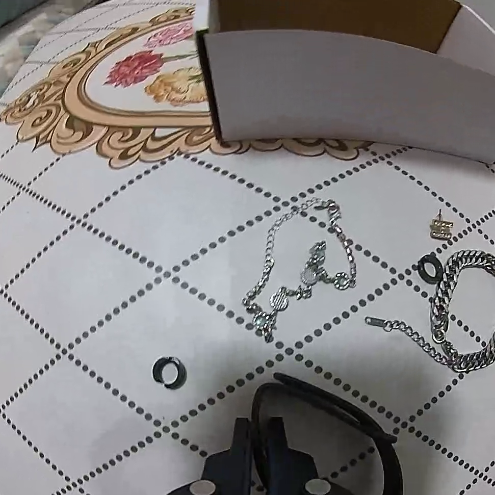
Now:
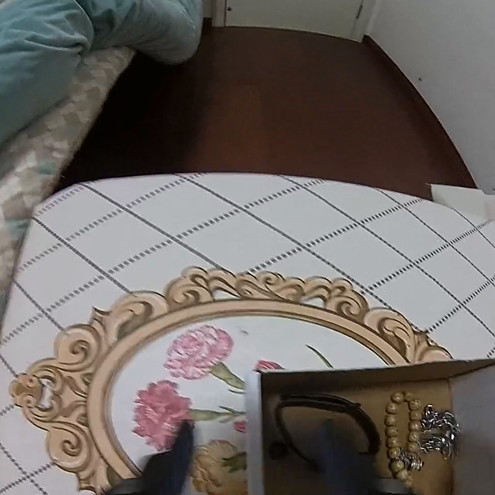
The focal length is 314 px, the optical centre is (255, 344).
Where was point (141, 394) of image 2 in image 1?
[118, 63]
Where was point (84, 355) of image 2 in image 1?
[71, 65]
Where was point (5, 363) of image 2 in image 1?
[1, 104]
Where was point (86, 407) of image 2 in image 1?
[65, 89]
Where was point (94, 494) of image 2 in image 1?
[47, 144]
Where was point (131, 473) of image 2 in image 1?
[92, 111]
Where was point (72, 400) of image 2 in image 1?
[53, 91]
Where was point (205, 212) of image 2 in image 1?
out of view
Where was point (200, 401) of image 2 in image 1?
[172, 52]
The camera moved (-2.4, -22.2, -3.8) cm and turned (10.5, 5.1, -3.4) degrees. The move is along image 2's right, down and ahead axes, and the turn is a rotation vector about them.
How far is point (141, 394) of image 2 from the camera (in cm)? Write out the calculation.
Same point in image 1: (118, 63)
Lens distortion: too large to triangulate
Estimated depth ≈ 20.9 cm
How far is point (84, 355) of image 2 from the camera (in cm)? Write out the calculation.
Same point in image 1: (71, 65)
Lens distortion: too large to triangulate
Estimated depth ≈ 21.2 cm
